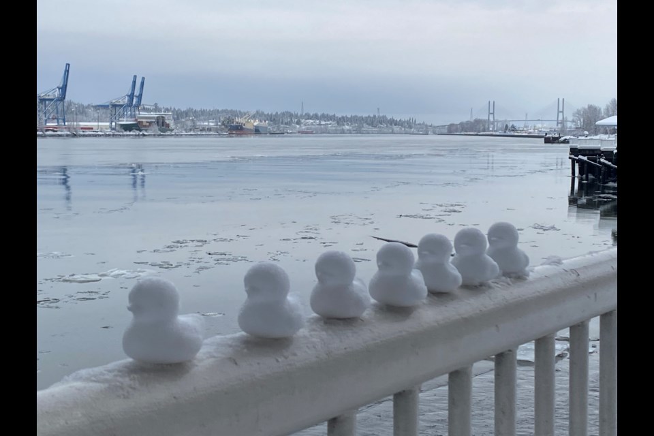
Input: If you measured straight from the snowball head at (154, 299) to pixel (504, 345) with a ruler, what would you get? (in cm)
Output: Looks like 36.6 centimeters.
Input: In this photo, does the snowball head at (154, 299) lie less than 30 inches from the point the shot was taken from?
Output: no
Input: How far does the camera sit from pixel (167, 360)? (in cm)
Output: Looks like 109.4 centimeters.
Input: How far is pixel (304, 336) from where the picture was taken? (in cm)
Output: Looks like 110.9 centimeters.
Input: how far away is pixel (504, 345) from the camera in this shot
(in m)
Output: Around 1.141 meters.
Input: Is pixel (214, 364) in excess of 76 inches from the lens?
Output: no
